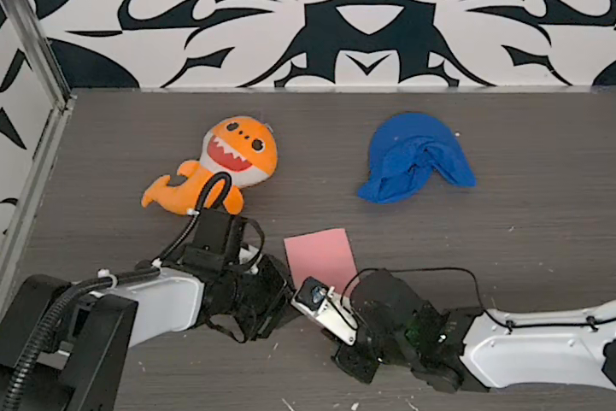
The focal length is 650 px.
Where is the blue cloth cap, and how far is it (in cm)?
(404, 152), 106.5 cm
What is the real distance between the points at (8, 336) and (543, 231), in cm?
81.8
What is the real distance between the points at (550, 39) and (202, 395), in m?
0.866
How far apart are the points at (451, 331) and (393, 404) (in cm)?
24.5
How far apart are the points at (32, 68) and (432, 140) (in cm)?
74.4
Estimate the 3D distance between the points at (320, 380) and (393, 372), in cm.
10.1
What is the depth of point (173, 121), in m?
1.264
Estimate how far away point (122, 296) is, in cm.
51.6
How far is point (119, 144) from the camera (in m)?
1.205
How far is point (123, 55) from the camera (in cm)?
121.3
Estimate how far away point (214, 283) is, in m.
0.736
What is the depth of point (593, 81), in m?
1.288
